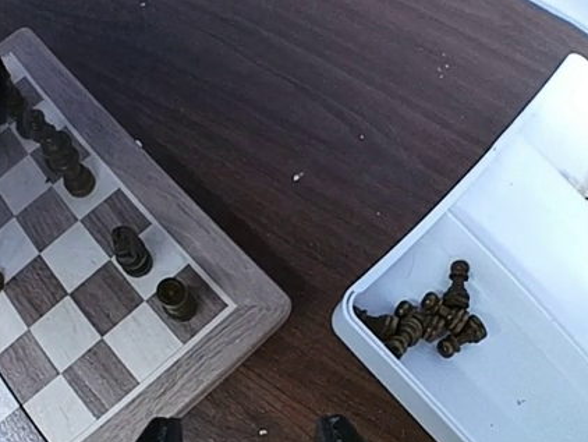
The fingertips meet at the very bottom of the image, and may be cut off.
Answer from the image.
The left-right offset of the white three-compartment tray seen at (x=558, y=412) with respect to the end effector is 18 cm to the right.
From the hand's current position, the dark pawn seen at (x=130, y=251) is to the left.
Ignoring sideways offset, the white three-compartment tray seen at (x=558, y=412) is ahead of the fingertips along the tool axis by 8 cm.
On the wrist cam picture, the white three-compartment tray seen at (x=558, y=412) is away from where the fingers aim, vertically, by 12 cm down.
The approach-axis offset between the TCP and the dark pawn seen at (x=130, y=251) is 12 cm.
